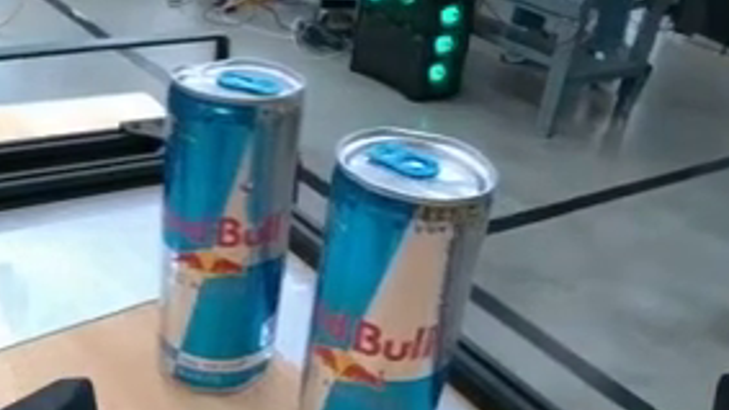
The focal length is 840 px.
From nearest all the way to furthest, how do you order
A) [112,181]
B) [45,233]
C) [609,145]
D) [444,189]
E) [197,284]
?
[444,189] < [197,284] < [45,233] < [112,181] < [609,145]

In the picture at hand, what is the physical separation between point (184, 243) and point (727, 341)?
6.945 feet

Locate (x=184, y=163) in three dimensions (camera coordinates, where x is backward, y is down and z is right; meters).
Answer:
(-0.318, -0.015, -0.070)

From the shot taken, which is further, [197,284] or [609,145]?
[609,145]

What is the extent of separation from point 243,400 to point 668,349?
192.8 centimetres

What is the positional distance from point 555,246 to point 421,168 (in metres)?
2.321

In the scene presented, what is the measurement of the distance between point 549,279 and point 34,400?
7.542 ft

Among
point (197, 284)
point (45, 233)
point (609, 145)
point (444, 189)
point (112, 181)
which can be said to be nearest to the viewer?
point (444, 189)

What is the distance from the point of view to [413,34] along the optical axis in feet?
11.832

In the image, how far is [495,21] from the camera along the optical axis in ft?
12.866

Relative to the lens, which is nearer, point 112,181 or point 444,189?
point 444,189

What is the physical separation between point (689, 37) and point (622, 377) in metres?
4.009

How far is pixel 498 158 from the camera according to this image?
314.7cm

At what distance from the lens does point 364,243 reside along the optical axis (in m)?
0.268

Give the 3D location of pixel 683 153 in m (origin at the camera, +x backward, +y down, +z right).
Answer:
(-3.516, -0.203, 1.318)

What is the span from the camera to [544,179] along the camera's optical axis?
3.015 meters

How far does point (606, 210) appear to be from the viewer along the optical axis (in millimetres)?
2836

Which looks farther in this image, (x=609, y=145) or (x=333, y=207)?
(x=609, y=145)

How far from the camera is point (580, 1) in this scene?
11.331 feet

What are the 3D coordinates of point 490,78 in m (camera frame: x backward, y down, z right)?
(-4.095, -0.596, 0.603)

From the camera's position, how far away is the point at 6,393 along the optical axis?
0.345 m

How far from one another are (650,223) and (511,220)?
1.683 ft

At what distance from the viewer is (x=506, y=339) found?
2.007 meters
